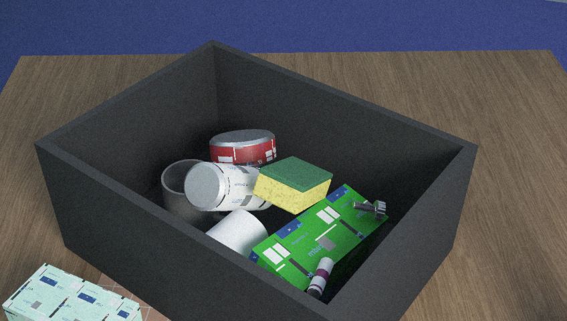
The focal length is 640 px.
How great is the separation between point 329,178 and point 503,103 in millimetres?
497

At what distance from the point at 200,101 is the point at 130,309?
34.9 cm

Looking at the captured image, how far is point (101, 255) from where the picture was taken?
0.769 metres

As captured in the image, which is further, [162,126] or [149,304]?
[162,126]

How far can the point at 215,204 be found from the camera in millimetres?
684

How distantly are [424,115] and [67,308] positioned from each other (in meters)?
0.647

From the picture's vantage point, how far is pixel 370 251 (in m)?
0.822

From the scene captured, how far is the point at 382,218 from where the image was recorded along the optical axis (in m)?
0.735

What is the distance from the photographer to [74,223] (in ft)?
2.518

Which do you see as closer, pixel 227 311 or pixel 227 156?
pixel 227 311

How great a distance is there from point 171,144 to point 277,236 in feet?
0.962

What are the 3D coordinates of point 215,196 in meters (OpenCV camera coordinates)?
(-0.072, 0.039, 0.681)

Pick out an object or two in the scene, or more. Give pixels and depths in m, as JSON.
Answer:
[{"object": "box", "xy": [320, 240], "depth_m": 0.692}, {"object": "battery", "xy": [320, 277], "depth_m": 0.629}, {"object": "bolt", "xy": [373, 209], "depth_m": 0.739}, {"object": "can", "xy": [243, 148], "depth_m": 0.790}]

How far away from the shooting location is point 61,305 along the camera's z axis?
67.2 cm

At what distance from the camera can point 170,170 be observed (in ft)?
2.738

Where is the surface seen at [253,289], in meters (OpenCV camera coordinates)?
(-0.027, 0.118, 0.588)

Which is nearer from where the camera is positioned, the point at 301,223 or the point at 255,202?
the point at 301,223

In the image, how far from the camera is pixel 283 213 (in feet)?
2.868
